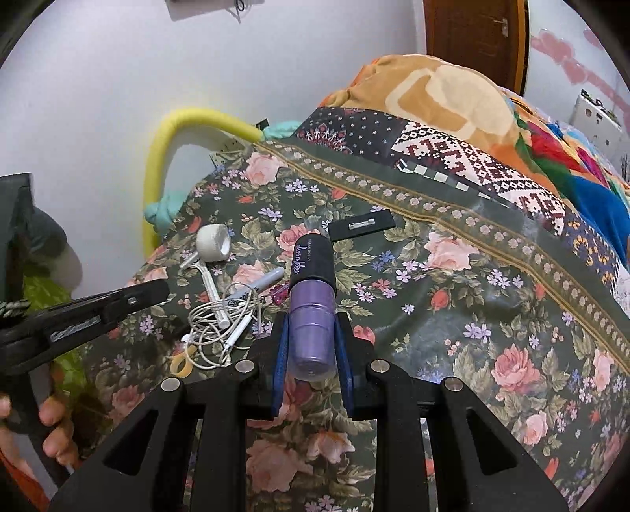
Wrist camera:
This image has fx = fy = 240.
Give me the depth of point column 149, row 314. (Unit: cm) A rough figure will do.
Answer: 23
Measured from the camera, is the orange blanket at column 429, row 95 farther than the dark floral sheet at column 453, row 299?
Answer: Yes
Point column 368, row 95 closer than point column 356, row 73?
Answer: Yes
